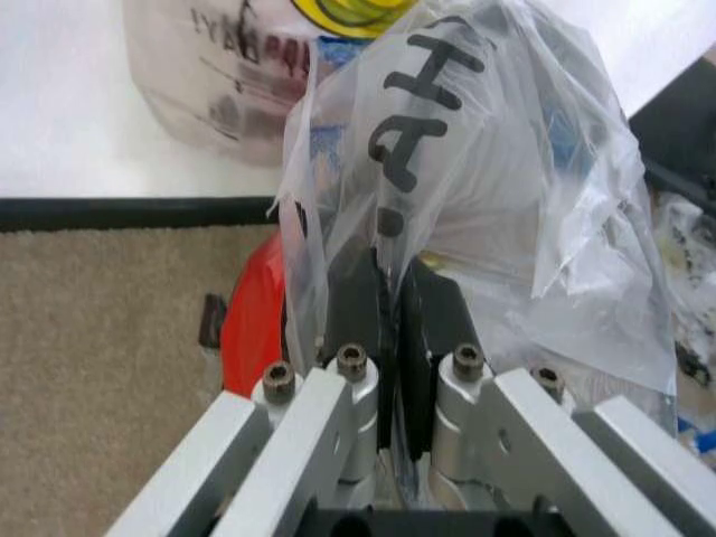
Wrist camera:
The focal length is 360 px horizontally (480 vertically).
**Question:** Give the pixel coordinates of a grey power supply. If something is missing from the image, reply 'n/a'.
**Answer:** n/a

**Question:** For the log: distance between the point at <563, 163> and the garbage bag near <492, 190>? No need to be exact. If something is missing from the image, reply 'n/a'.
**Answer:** From the point at <563, 163> to the garbage bag near <492, 190> it is 4 centimeters.

